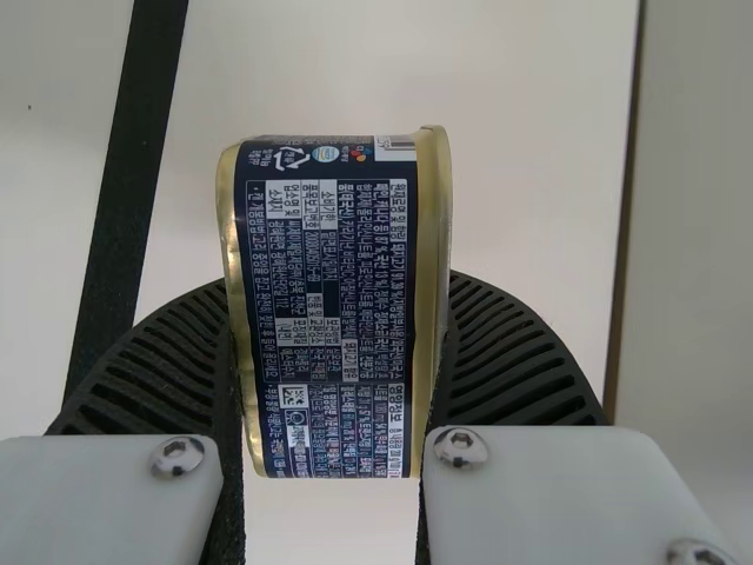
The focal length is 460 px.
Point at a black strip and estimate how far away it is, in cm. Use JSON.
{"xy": [155, 34], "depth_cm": 23.8}
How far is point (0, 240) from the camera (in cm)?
21.8
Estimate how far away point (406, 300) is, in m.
0.10
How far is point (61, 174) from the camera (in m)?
0.23
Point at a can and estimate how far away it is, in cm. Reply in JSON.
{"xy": [333, 223], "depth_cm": 9.2}
